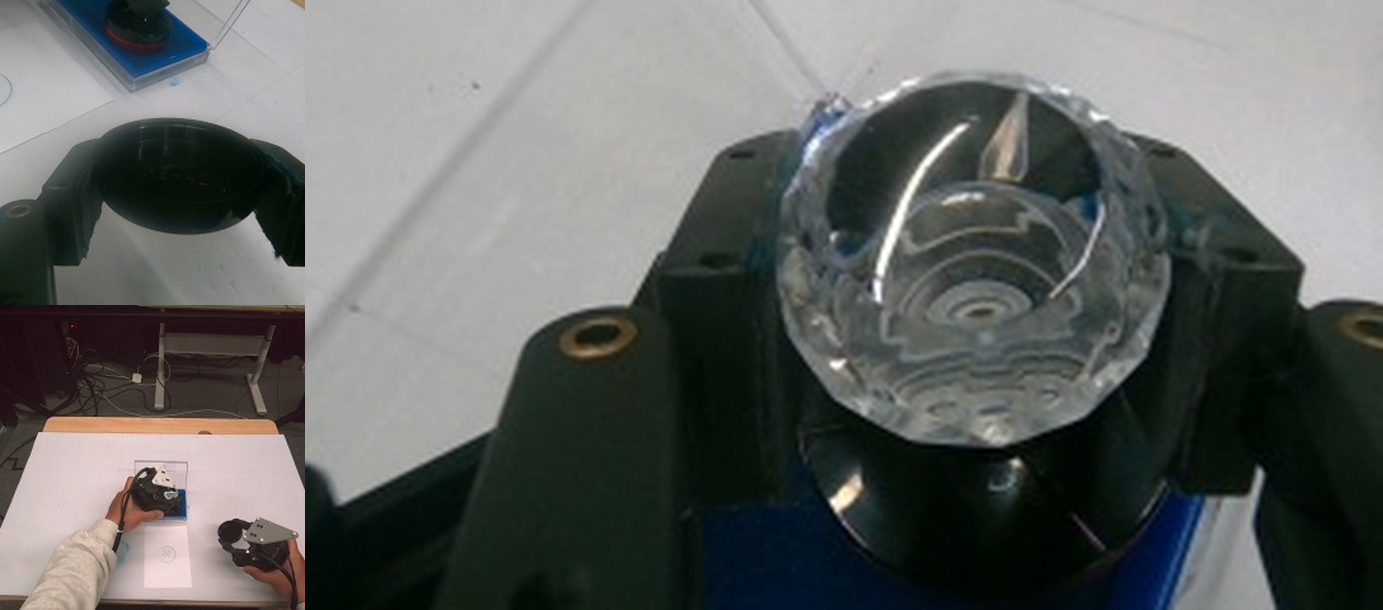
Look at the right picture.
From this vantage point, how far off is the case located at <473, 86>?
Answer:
187 mm
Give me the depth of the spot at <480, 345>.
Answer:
162 mm
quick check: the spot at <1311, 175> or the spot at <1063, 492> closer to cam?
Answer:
The spot at <1063, 492>
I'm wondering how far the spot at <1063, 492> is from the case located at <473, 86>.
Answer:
155 mm
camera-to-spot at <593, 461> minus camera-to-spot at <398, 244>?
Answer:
-108 mm
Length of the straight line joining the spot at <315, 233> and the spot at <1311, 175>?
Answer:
197 mm
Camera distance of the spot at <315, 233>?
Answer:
177 mm
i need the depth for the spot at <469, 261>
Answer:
169 mm
